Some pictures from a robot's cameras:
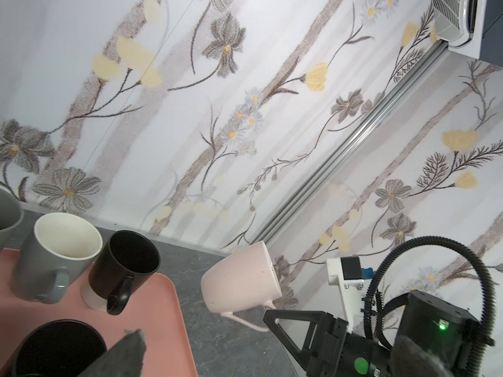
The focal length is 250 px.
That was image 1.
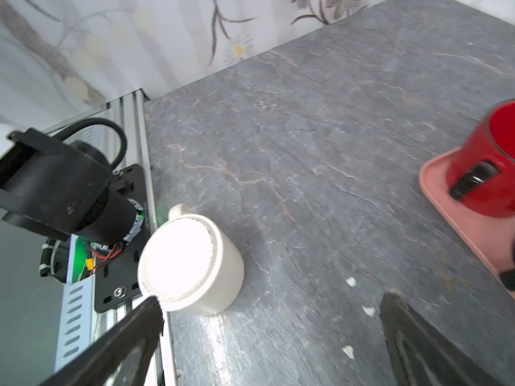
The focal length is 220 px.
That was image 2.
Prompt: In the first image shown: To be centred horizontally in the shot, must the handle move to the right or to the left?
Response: Right.

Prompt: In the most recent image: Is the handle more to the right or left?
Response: Right.

